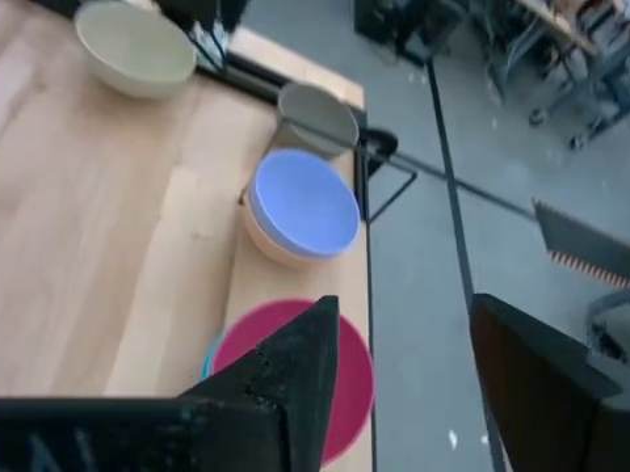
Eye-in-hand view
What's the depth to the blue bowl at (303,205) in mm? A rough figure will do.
Around 568 millimetres.
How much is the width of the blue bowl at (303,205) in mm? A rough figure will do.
Around 148 millimetres.
